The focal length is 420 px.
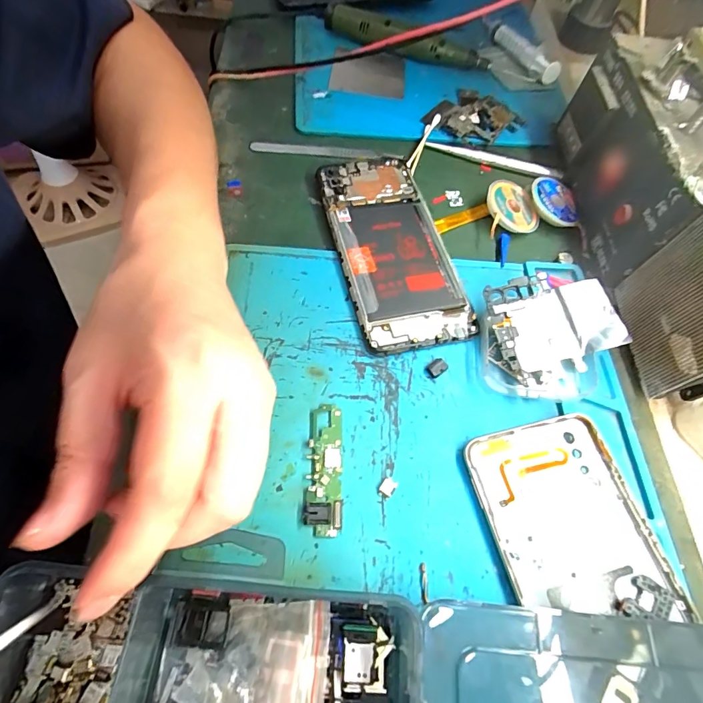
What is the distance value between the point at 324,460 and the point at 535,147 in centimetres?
31.6

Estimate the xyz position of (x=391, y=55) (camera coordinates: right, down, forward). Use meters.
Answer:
(0.036, -0.271, 0.382)

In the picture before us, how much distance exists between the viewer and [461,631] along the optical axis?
174mm

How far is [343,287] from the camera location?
0.878 ft

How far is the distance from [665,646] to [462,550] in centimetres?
9.0

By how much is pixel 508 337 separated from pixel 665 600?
0.14 metres

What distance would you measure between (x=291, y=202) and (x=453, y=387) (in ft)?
0.58

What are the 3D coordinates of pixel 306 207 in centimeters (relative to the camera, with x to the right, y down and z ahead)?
(-3.3, -10.5, 30.5)

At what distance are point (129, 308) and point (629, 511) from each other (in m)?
0.25

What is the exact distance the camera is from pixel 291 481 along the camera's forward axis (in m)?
0.21

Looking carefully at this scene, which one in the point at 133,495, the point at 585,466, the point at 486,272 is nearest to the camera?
the point at 133,495

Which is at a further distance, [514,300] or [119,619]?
[514,300]

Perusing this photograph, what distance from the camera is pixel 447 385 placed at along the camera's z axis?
245 mm

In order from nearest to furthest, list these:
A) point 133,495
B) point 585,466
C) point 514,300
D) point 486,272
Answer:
point 133,495 < point 585,466 < point 514,300 < point 486,272

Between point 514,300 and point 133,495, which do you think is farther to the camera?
point 514,300

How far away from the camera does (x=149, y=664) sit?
0.549 feet

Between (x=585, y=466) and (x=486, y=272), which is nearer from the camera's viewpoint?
(x=585, y=466)

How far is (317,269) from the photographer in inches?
10.85

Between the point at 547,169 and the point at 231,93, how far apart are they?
268 millimetres

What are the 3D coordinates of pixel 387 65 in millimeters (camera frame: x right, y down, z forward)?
(33, -266, 387)

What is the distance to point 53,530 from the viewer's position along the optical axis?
13.2 centimetres

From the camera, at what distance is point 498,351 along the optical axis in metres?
0.25

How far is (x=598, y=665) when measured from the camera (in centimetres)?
17.8
